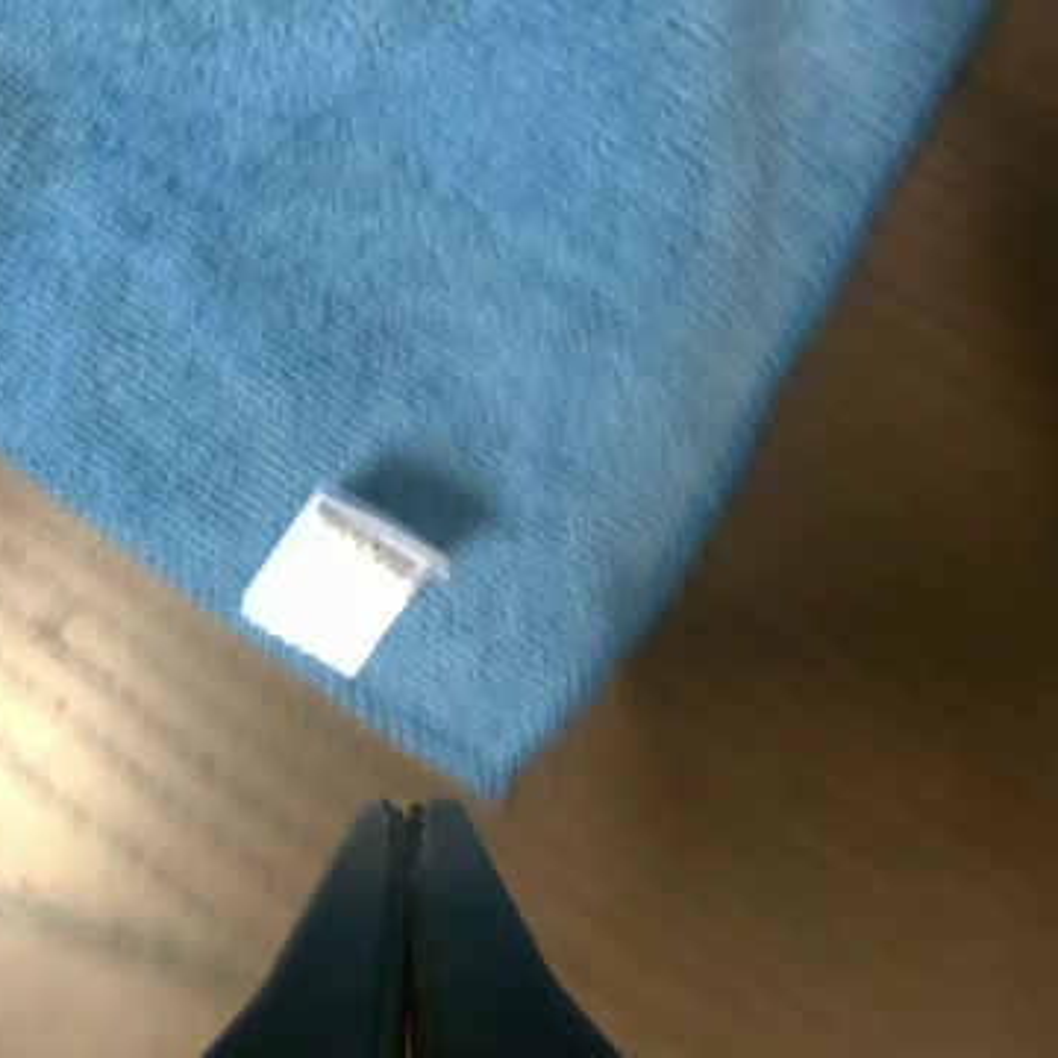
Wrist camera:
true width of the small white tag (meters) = 0.022
